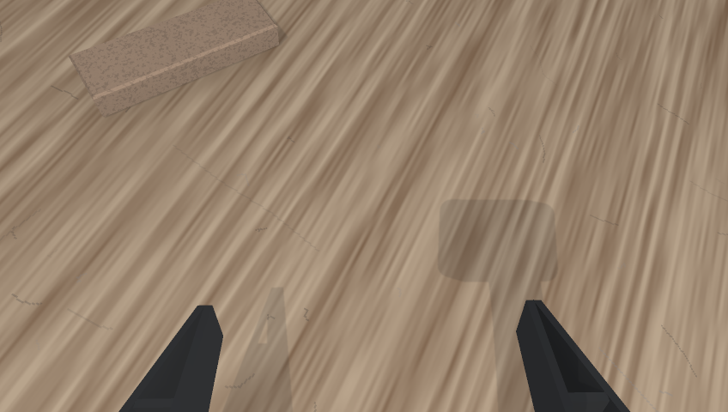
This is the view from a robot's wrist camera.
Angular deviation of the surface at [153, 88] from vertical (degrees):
0
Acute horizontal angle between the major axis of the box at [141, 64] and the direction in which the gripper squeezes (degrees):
34
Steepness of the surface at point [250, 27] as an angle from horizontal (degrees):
0
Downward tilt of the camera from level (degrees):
63
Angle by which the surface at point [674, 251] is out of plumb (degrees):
90
